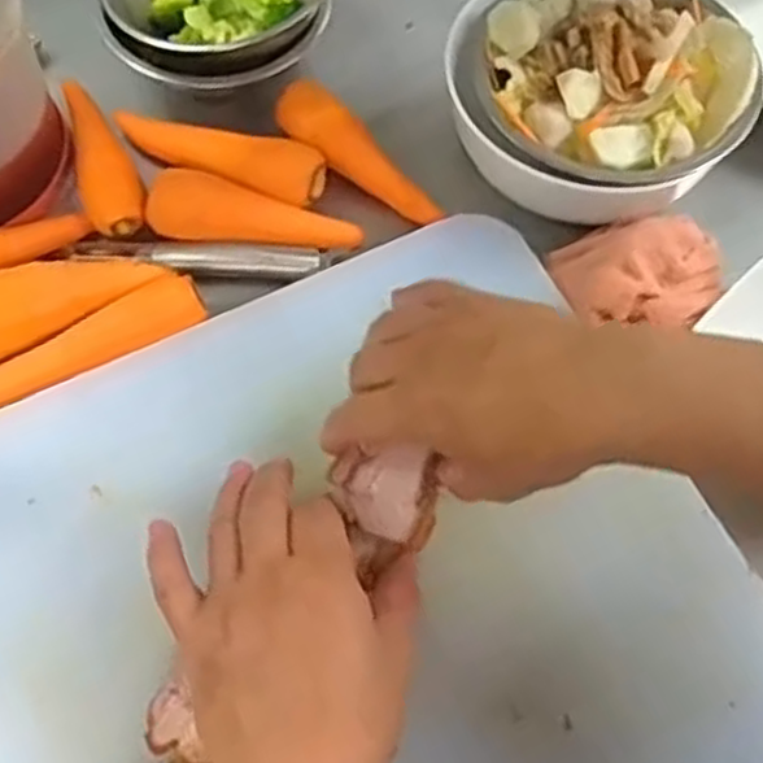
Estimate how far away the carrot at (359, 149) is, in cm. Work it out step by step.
Edge pixels: (281, 93), (443, 215)
True span: about 13.1 cm
Span in pixels = sqrt((443 - 281)^2 + (215 - 93)^2) = 203 px
Focal length: about 940 px
Distance from the camera = focal length * true span / span in pixels = 940 * 13.1 / 203 = 60.7 cm
